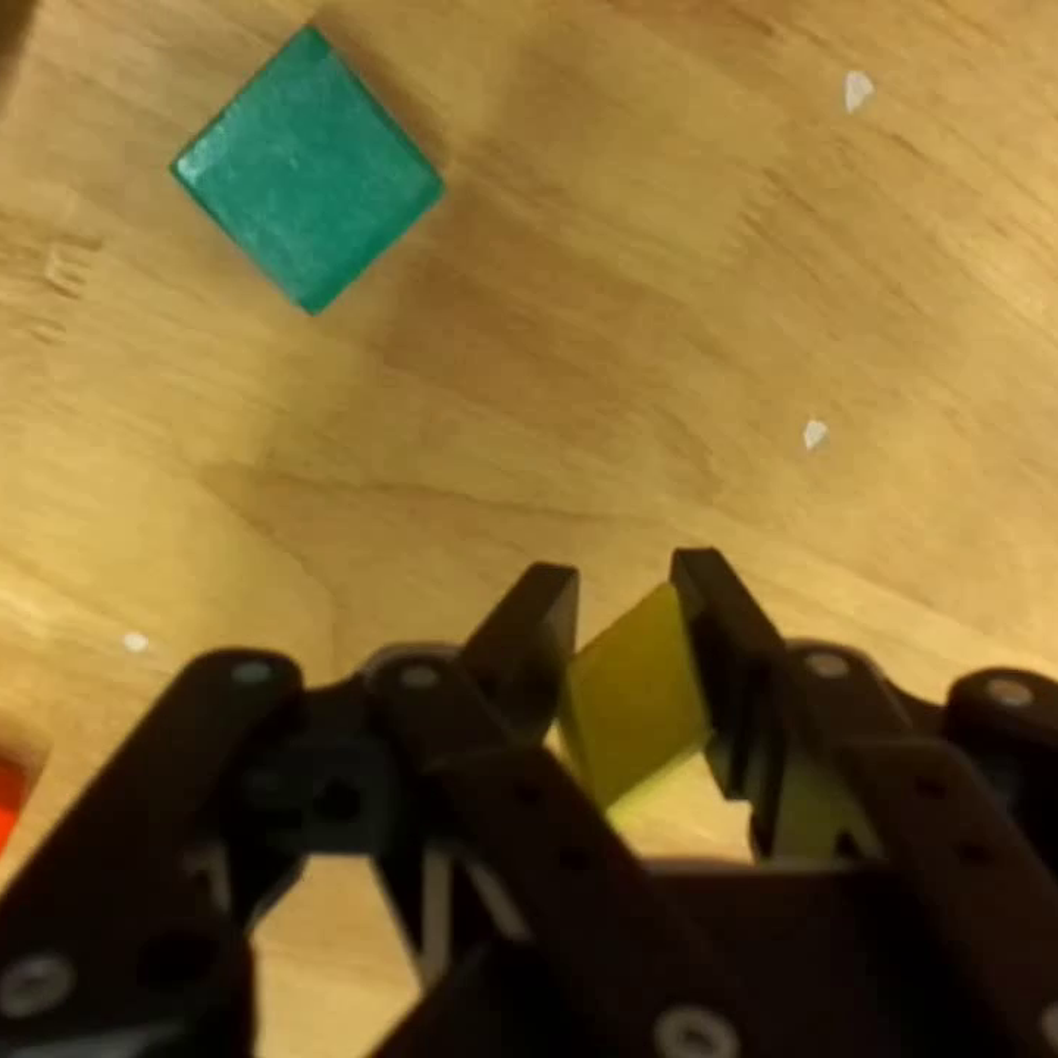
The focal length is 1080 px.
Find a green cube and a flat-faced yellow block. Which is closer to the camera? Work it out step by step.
Green cube: at (309, 169), depth ≈ 17.8 cm
Flat-faced yellow block: at (639, 713), depth ≈ 15.2 cm
Compare the depths: 15.2 < 17.8
Closer: flat-faced yellow block
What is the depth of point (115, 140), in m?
0.194
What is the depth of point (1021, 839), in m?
0.090
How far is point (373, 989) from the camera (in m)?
0.285
